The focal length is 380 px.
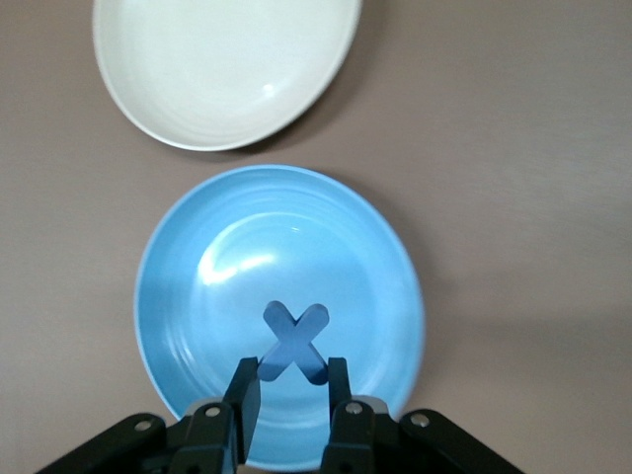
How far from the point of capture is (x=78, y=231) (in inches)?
12.50

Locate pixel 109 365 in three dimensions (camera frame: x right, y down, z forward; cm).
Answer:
(-17.2, 10.5, 31.2)

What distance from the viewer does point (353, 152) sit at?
10.19 inches

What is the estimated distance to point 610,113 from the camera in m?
0.22

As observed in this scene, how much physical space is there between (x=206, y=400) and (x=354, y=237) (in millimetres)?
141

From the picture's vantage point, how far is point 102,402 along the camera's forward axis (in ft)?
1.03

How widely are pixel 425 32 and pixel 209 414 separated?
0.822 feet

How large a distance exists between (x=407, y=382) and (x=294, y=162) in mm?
161

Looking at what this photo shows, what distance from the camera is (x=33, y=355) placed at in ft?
1.09

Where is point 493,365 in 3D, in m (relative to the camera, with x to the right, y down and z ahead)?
(0.110, 0.080, 0.239)

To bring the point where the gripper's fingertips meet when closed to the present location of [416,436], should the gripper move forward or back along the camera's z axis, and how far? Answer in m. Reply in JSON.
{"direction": "back", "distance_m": 0.062}

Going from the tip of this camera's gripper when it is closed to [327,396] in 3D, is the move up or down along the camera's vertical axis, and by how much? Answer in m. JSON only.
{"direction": "down", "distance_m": 0.046}

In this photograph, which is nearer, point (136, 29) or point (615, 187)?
point (615, 187)

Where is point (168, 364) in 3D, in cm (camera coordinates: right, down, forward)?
(-10.9, 9.1, 27.5)

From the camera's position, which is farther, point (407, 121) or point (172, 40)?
point (172, 40)

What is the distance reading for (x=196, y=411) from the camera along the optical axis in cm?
11.8

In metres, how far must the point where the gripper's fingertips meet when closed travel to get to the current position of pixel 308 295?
0.10

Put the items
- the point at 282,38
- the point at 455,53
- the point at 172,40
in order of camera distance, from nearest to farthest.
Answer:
the point at 455,53 → the point at 282,38 → the point at 172,40

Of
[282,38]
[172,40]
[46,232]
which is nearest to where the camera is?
[282,38]

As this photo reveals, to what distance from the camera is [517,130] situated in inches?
9.18

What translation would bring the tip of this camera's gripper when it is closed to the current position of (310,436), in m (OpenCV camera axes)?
(0.006, 0.073, 0.090)

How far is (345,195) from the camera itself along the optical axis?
235 millimetres

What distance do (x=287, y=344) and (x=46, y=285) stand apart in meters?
0.29

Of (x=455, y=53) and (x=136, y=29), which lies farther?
(x=136, y=29)

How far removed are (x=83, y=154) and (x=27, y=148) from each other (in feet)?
0.20

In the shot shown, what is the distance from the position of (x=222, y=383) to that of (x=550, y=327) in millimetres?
223

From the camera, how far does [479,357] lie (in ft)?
0.79
